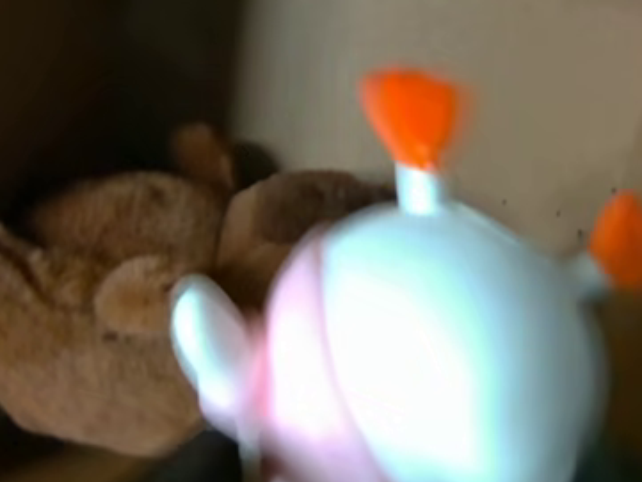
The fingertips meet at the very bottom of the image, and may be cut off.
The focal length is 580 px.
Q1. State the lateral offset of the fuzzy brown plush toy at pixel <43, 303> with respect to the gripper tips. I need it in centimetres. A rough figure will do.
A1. Maybe 8 cm left.

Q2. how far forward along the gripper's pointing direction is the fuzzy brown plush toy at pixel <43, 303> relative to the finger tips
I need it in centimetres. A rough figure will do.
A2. 3 cm in the pointing direction.

